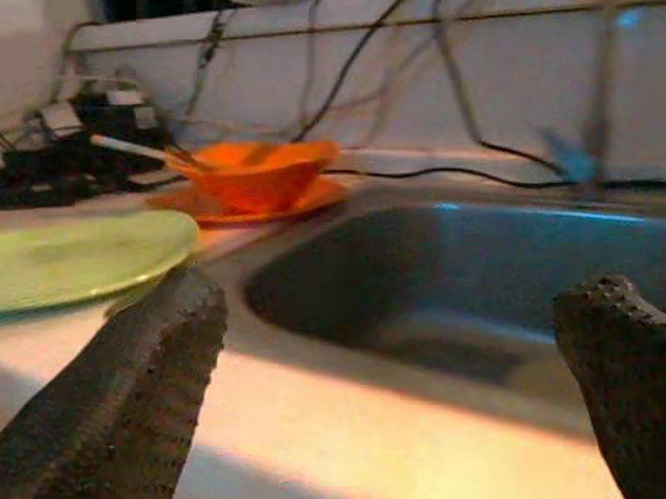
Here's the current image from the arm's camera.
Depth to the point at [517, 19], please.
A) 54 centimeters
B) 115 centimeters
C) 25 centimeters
A) 54 centimeters
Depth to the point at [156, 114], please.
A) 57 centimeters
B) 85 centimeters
B) 85 centimeters
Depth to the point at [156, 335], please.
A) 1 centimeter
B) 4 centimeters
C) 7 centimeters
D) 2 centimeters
C) 7 centimeters
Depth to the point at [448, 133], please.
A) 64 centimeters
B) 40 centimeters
A) 64 centimeters
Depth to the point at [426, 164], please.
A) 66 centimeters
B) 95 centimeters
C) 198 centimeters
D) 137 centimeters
A) 66 centimeters
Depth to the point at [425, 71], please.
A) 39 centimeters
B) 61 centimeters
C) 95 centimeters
B) 61 centimeters
